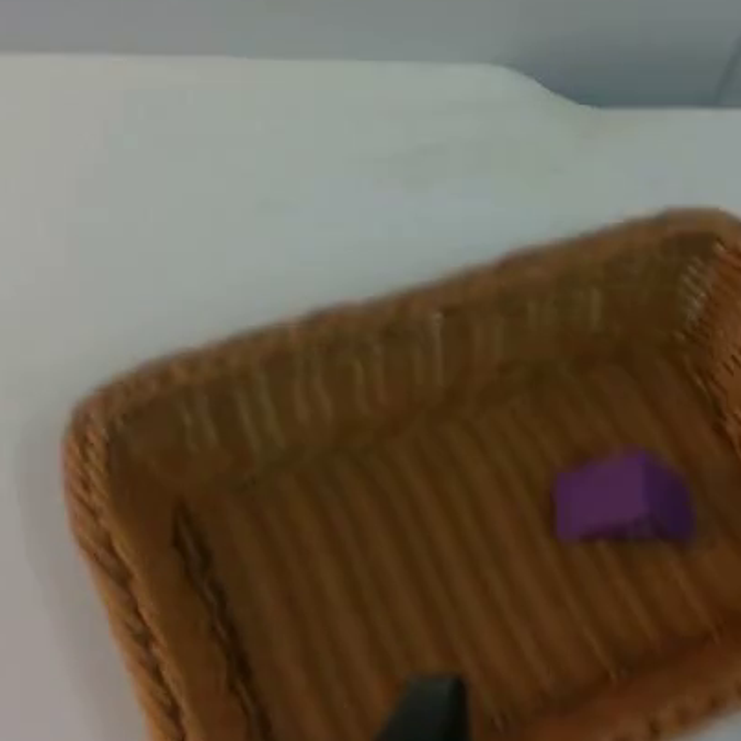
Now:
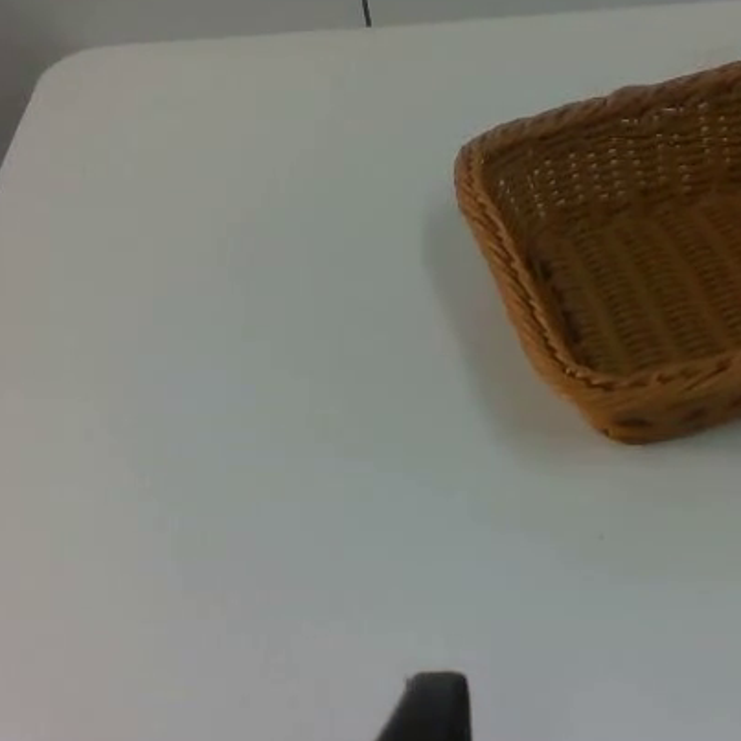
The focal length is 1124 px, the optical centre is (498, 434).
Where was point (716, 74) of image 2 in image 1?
[433, 295]
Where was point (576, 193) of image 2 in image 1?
[244, 439]
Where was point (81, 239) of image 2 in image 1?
out of view
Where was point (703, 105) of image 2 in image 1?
[416, 329]
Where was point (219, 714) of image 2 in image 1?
out of view
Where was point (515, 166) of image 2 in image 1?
[158, 425]
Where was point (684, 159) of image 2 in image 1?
[389, 388]
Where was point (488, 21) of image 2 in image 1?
[113, 63]
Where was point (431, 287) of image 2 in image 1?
[34, 566]
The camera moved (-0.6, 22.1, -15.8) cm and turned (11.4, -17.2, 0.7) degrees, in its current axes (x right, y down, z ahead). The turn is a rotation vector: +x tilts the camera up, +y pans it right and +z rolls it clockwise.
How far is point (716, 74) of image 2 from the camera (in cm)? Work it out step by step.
Match in image 1: (433, 295)
Lens distortion: small
Corrected for the turn = (433, 295) rotated by (-11.4, 17.2, -0.7) degrees = (776, 519)
Shift in y = 519 - 74 = 445 px
Pixels from centre = 519 - 434 = 85 px
Depth = (focal length * move down - pixels from centre * move ahead) / shift = (1124 * 22.1 - 85 * (-15.8)) / 445 = (24840.4 - (-1343)) / 445 = 26183.4 / 445 = 58.8 cm
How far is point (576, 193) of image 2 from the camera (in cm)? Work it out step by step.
Match in image 1: (244, 439)
Lens distortion: small
Corrected for the turn = (244, 439) rotated by (-11.4, 17.2, -0.7) degrees = (587, 666)
Shift in y = 666 - 193 = 473 px
Pixels from centre = 666 - 434 = 232 px
Depth = (focal length * move down - pixels from centre * move ahead) / shift = (1124 * 22.1 - 232 * (-15.8)) / 473 = (24840.4 - (-3665.6)) / 473 = 28506 / 473 = 60.3 cm
